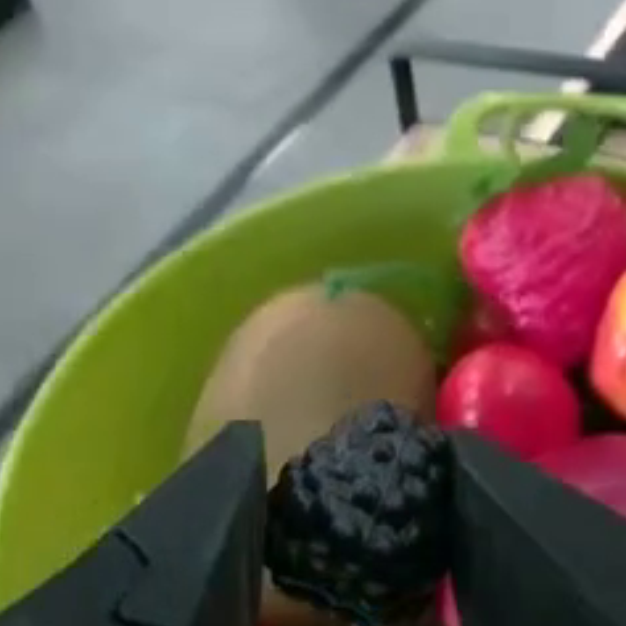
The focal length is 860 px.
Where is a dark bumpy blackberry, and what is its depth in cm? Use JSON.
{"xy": [357, 500], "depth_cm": 9.9}
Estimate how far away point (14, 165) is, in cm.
244.0
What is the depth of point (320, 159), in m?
2.097
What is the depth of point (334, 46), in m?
2.461
